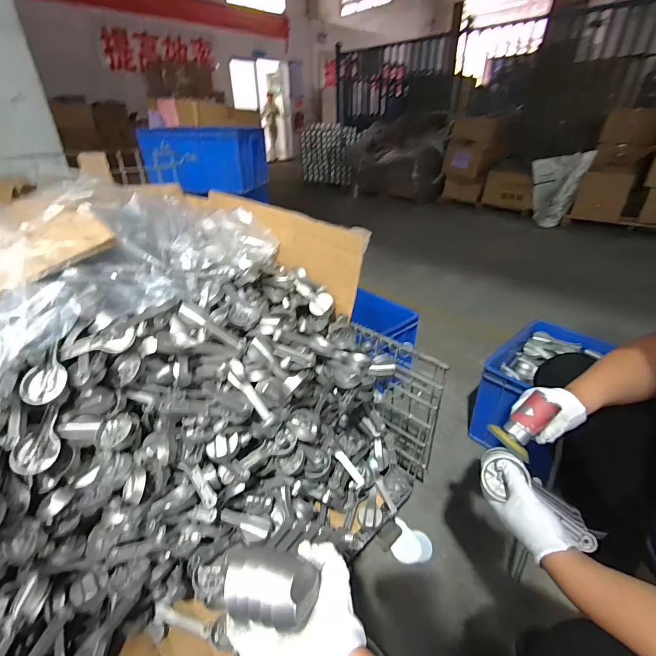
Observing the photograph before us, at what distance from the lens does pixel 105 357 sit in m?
0.590

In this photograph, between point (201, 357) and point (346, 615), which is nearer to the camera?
point (346, 615)

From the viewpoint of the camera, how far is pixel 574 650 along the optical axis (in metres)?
0.381

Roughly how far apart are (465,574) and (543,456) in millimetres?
328

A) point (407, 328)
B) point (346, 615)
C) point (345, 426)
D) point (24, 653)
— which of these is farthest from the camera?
point (407, 328)

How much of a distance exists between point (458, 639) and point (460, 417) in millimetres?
606

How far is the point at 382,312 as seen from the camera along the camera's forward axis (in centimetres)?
148.6

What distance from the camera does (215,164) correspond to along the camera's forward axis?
5.480 ft

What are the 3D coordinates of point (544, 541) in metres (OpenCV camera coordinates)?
(0.257, 0.253, 0.417)

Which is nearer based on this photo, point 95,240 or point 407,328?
point 95,240

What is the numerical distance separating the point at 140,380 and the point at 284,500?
348 mm

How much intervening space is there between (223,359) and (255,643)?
0.413 meters

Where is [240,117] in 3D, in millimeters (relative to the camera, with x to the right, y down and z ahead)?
(-524, -1256, 2094)

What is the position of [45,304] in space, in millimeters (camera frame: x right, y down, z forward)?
(-432, -36, 537)

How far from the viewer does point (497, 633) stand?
28.16 inches

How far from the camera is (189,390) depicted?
0.587 metres

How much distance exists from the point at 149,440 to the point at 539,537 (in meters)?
0.619

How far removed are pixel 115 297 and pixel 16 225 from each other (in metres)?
0.208

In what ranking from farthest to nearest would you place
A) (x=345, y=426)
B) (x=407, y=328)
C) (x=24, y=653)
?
(x=407, y=328), (x=345, y=426), (x=24, y=653)

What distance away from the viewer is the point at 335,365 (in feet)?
2.437

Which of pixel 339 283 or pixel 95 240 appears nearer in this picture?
pixel 95 240

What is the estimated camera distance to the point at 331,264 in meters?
0.815

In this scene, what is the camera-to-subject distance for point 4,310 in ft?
1.720
